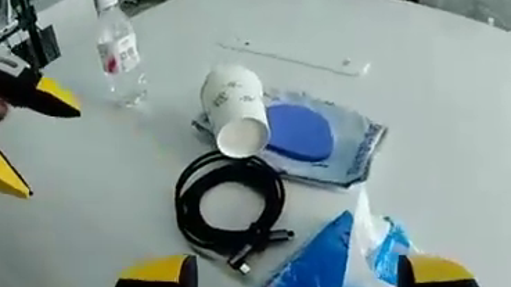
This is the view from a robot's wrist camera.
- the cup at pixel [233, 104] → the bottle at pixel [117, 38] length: 221 millimetres.
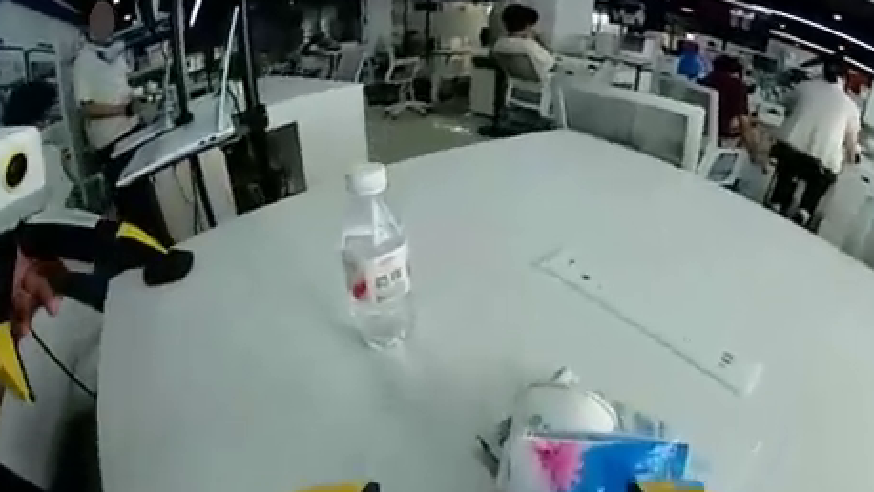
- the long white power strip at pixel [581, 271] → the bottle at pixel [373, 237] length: 289 millimetres.
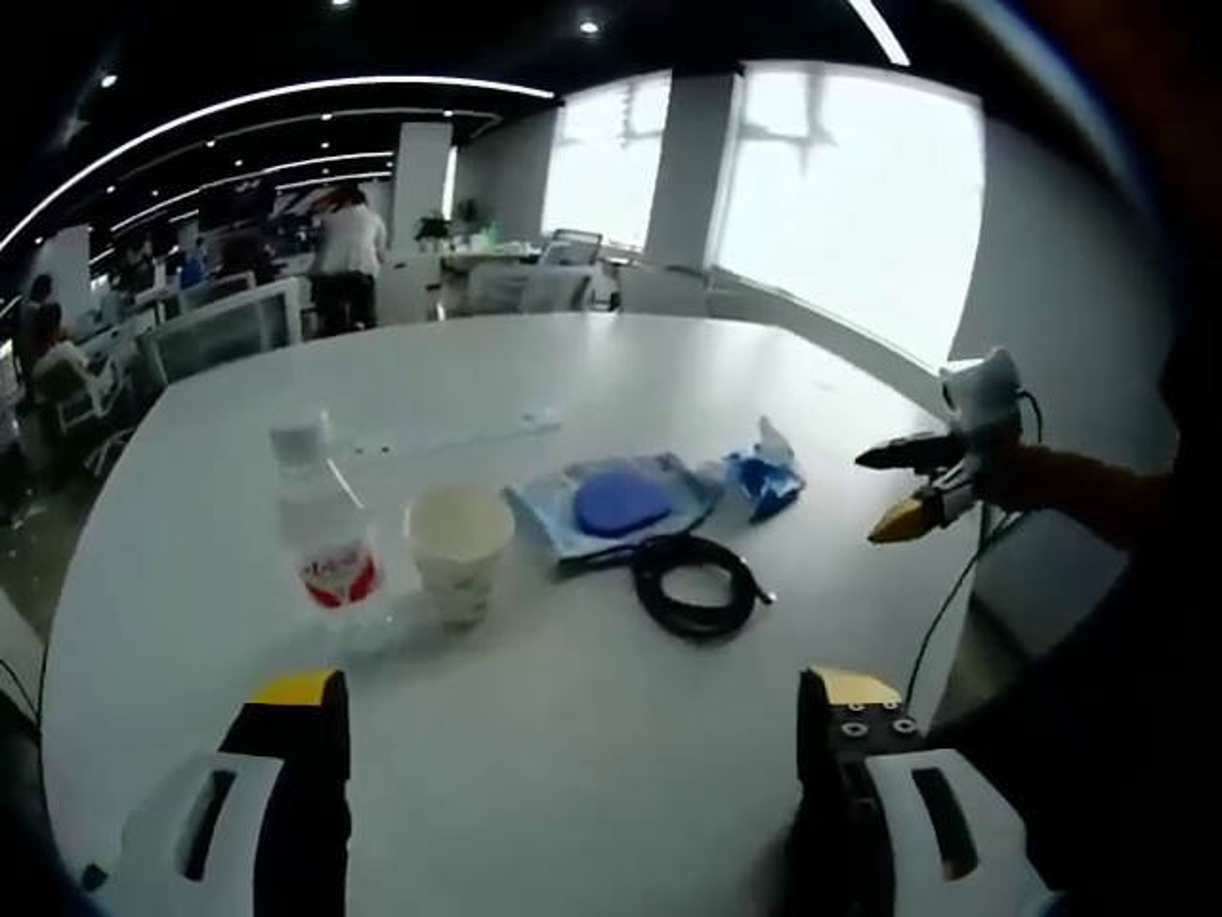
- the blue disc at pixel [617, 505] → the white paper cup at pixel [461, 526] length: 169 millimetres.
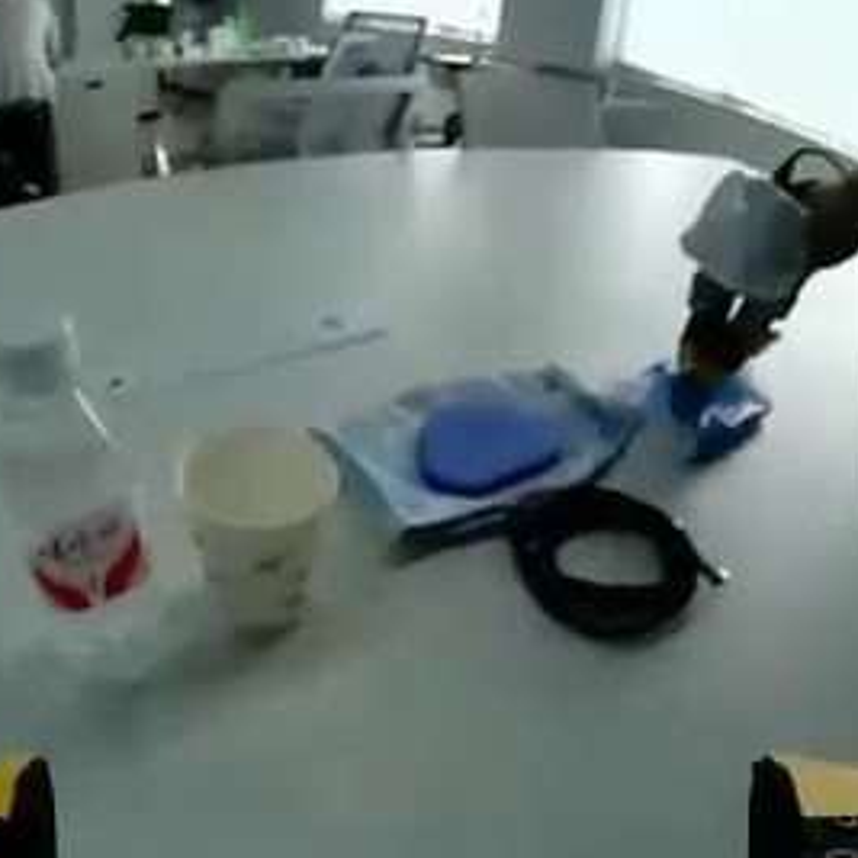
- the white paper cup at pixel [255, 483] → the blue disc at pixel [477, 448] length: 156 millimetres.
